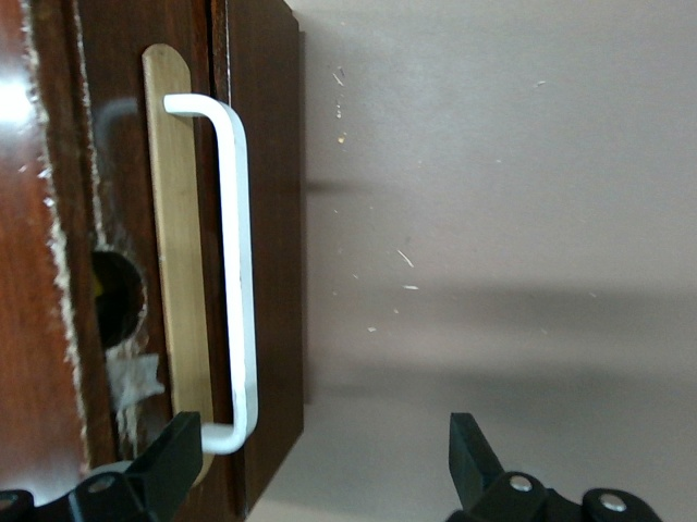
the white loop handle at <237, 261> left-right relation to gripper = left
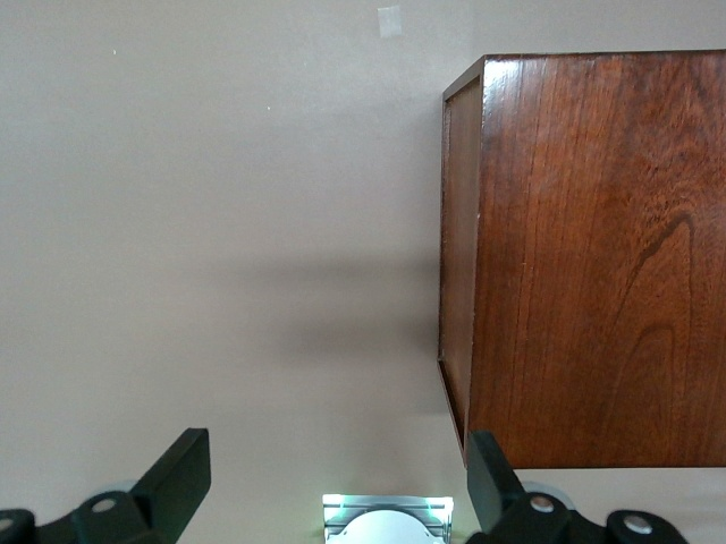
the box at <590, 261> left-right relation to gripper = right
